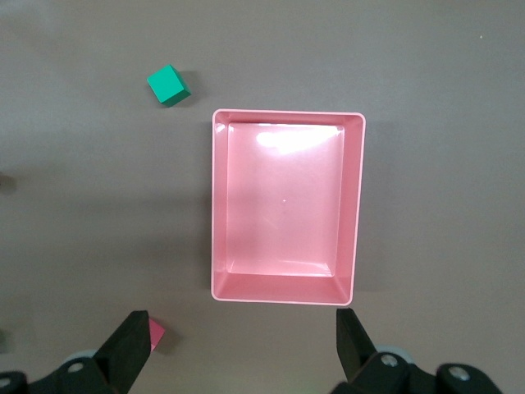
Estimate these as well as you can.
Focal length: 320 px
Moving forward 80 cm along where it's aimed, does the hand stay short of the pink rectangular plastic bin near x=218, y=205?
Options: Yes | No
No
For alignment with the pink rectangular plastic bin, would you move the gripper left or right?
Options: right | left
left
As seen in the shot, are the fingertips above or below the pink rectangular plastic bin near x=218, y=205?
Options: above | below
below
